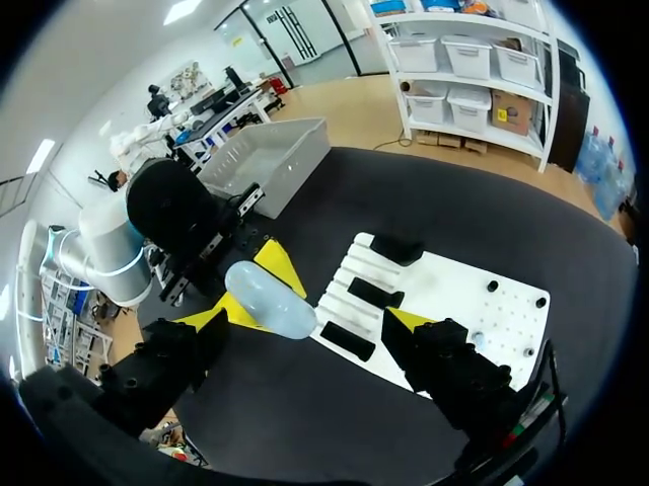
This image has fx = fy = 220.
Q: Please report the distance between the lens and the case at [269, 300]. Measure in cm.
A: About 10.0 centimeters.
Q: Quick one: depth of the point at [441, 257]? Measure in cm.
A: Estimated at 22.8 centimeters.
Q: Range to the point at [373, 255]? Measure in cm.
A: It's 27.2 centimeters away.
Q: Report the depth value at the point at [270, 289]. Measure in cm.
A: The camera is 10.1 centimeters from the point at [270, 289].
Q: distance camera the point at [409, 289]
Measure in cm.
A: It's roughly 22.8 centimeters from the lens.
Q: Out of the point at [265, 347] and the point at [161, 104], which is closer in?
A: Should be the point at [265, 347].
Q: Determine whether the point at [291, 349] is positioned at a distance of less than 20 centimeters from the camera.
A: no
